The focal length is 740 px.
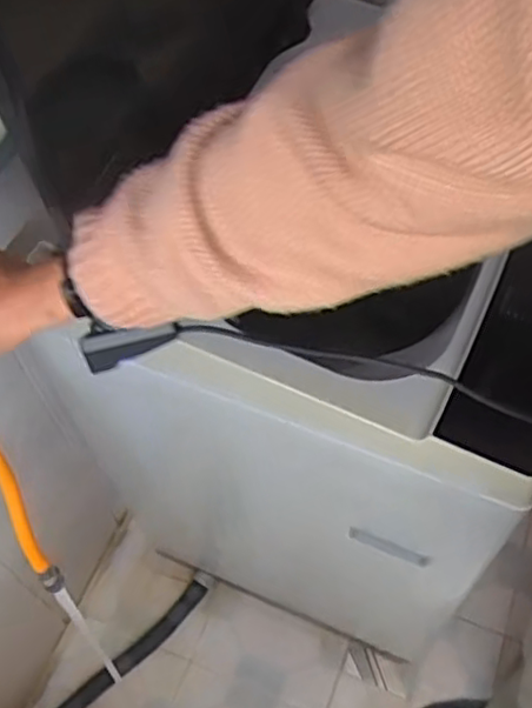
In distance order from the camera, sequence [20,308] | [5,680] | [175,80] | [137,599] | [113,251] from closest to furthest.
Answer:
[113,251], [20,308], [175,80], [5,680], [137,599]

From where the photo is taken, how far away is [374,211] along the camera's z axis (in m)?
0.363

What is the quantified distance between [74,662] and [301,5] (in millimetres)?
1155

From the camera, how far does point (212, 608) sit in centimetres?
136.3

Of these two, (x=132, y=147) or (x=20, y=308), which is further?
(x=132, y=147)

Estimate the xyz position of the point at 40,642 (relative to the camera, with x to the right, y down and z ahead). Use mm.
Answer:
(-390, 500, 1276)

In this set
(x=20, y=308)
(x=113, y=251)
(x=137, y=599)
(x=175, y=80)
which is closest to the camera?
(x=113, y=251)

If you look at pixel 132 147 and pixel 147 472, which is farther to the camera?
pixel 147 472

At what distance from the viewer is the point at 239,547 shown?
4.471ft

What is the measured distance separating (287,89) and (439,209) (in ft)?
0.343

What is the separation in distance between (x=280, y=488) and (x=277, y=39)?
0.801 metres

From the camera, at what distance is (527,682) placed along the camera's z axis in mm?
772

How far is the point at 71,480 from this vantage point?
128.3cm

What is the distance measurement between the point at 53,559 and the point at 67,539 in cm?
4.2

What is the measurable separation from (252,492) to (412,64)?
1.111 m

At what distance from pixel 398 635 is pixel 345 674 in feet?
0.390

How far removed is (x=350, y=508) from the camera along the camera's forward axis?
4.373 feet

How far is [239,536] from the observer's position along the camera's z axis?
4.466 feet

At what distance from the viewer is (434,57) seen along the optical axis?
0.991 ft

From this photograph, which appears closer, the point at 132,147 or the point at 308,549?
the point at 132,147

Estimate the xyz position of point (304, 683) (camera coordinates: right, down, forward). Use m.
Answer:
(0.067, 0.583, 1.317)

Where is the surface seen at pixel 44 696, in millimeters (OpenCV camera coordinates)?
(-390, 603, 1299)

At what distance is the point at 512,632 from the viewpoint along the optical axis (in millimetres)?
1349
